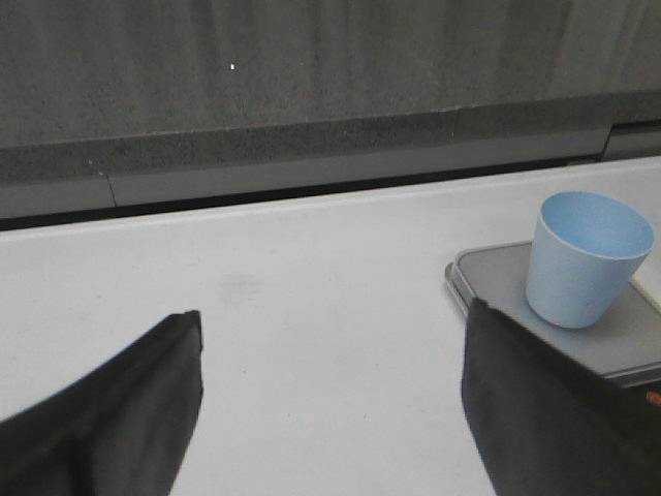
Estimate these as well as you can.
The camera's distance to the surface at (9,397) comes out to 38.1 centimetres.
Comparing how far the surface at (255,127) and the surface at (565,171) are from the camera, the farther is the surface at (565,171).
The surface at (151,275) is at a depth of 48.3 centimetres.
